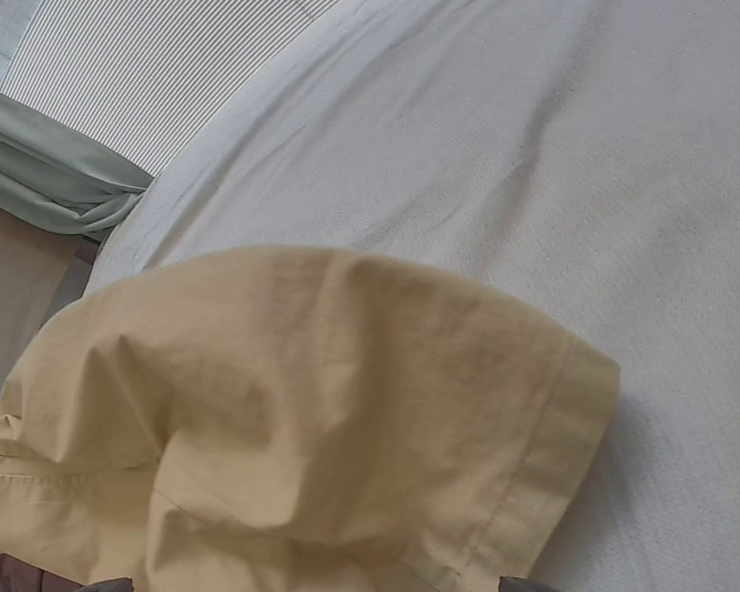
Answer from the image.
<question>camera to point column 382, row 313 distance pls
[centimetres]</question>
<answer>Maybe 13.6 cm.</answer>
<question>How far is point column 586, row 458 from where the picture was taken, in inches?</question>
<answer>Estimated at 4.1 in.</answer>
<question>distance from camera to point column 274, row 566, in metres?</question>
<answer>I'd say 0.114 m.</answer>
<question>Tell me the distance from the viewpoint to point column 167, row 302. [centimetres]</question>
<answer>Around 15.1 cm.</answer>
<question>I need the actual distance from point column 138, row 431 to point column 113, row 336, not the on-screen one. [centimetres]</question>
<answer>Just about 5.4 cm.</answer>
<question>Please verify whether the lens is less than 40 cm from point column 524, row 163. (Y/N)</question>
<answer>Y.</answer>
